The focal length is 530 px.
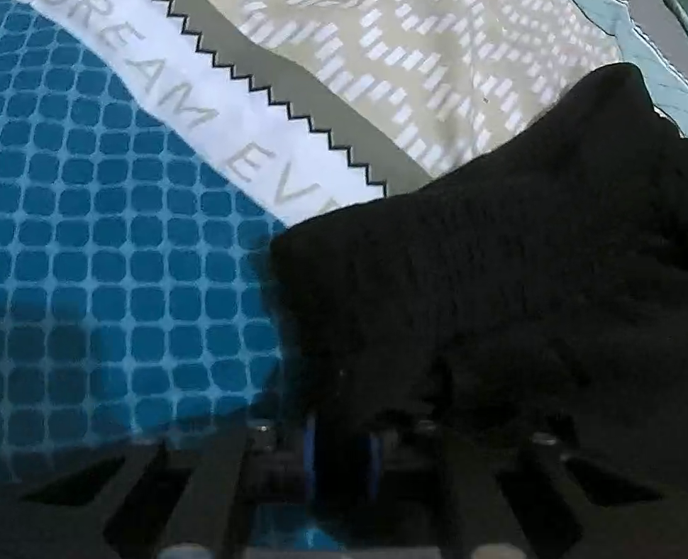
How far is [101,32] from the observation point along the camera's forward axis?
165 mm

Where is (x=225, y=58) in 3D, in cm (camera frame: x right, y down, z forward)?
(-4.5, -8.4, 18.7)

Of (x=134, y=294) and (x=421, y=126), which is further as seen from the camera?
(x=421, y=126)

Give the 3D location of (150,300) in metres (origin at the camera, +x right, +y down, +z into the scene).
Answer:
(-0.055, 0.006, 0.144)

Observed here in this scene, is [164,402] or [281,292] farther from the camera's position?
[281,292]

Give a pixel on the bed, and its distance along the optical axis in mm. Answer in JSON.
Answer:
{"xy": [9, 186], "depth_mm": 135}

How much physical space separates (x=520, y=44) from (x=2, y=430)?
30.0cm

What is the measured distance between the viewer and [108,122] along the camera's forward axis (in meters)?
0.157

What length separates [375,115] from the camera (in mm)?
203

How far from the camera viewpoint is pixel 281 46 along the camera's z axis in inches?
7.80

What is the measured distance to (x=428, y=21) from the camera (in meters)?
0.233

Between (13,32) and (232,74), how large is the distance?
0.087 metres

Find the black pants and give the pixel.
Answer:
(541, 273)

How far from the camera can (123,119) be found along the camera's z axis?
0.160 metres

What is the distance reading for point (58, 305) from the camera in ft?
0.431

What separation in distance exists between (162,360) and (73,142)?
76 mm

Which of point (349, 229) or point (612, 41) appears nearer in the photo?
point (349, 229)

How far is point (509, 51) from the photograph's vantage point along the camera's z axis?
0.259 m

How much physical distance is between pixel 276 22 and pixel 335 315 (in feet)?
0.426
